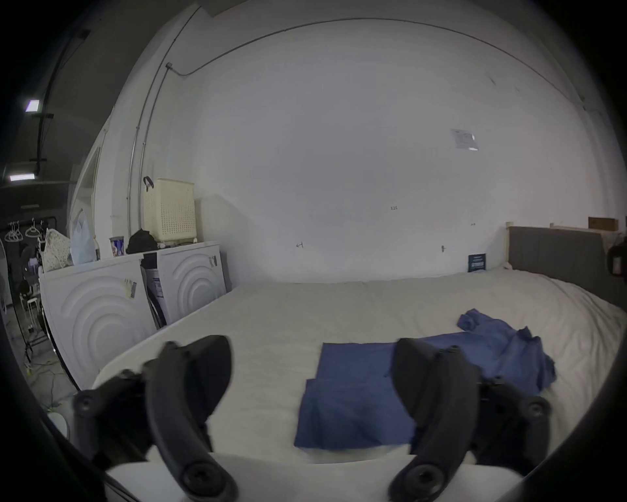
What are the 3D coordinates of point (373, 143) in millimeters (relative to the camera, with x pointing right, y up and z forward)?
(395, 726, 1067)

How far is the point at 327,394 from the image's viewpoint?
0.318 meters

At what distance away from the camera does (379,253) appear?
1.153m

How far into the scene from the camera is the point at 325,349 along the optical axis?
482mm

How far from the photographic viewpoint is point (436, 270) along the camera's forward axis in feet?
3.541

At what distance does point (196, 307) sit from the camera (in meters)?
0.965

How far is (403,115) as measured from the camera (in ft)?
3.233

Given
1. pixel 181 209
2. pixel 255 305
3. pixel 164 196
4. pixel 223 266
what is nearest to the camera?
pixel 255 305

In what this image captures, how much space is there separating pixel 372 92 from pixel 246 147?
1.062 m

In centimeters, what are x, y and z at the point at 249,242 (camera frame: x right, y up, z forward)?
(-48.1, 7.3, 134.3)

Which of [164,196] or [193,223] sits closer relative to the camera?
[164,196]

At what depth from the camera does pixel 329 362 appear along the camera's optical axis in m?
0.424

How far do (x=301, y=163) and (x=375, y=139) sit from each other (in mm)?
533

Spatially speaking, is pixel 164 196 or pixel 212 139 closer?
pixel 164 196

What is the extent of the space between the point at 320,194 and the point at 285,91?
953 mm

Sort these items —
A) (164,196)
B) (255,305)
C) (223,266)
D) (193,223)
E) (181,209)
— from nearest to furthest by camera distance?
1. (255,305)
2. (164,196)
3. (181,209)
4. (193,223)
5. (223,266)

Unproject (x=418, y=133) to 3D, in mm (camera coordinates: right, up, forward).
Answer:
(724, 821, 985)

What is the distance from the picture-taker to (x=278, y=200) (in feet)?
4.106

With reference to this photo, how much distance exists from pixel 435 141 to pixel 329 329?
1354 millimetres

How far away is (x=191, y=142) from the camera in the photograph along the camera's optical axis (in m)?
1.361

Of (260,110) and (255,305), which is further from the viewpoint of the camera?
(260,110)

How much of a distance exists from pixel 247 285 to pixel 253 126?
122.0cm

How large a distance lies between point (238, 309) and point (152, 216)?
93.0 cm
